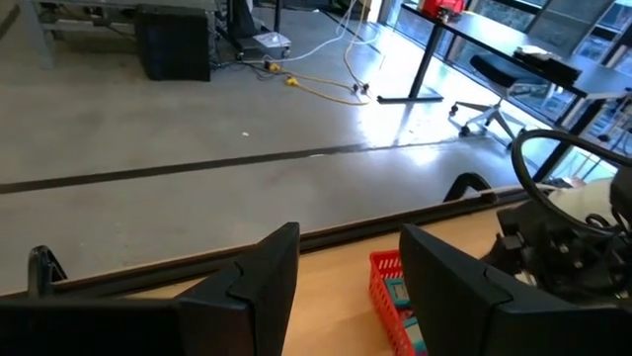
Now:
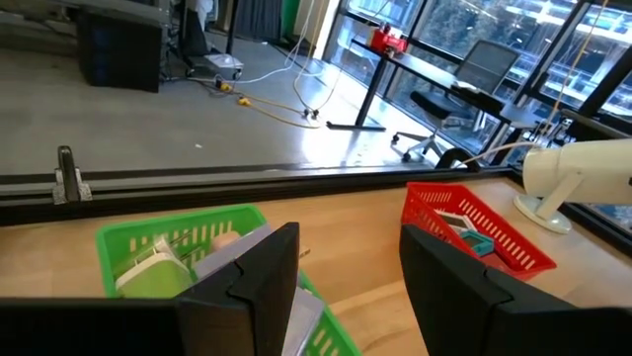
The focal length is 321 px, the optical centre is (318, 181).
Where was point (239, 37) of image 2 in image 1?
[289, 7]
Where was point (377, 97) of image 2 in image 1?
[437, 60]
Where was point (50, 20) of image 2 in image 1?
[114, 22]
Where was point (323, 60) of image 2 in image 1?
[378, 23]
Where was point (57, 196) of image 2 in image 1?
hidden
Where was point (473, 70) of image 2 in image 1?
[553, 21]
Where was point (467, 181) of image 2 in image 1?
[481, 214]
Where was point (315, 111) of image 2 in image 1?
[365, 85]
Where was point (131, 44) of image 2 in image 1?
[182, 37]
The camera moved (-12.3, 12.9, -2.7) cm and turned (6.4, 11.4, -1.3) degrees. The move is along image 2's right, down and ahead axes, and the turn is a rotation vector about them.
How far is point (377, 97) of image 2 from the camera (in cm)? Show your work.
In image 1: (437, 60)
Lens distortion: small
With the camera's turn undone = (437, 60) rotated by (-6.4, -11.4, 1.3) degrees = (368, 106)
Disparity in x = 368 − 377 = -9 px, too small to triangulate
Depth by eye ≈ 426.4 cm
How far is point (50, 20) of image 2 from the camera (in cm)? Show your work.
In image 1: (114, 22)
Lens distortion: small
With the camera's turn undone = (114, 22) rotated by (-6.4, -11.4, 1.3) degrees = (29, 37)
Disparity in x = 29 − 50 = -21 px
Pixels from centre = 29 − 318 = -289 px
Depth = (focal length × move right − pixels from centre × move ahead) / disparity = (321 × (-12.3) − (-289) × (-2.7)) / (-21) = (-3948.3 − 780.3) / (-21) = -4728.6 / (-21) = 225.2 cm
